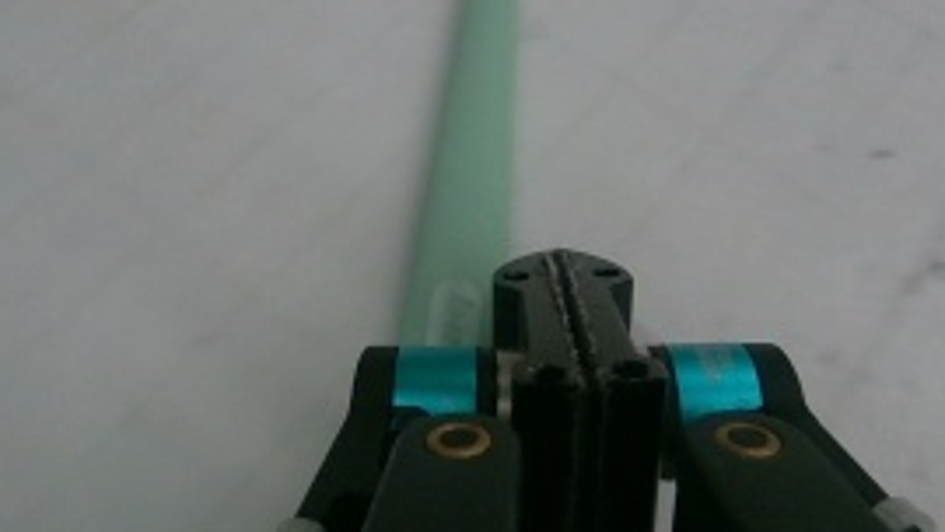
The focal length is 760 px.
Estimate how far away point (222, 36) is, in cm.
13.8
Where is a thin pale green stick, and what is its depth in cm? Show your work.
Position in the image: (467, 190)
Edges: (441, 103), (513, 117)
Apparent size = √((513 - 441)² + (117 - 103)²) = 73 px
Physical size ≈ 1.3 cm
Distance = focal length · physical size / apparent size = 760 · 1.3 / 73 = 13.5 cm
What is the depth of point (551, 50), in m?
0.140
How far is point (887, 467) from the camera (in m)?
0.109
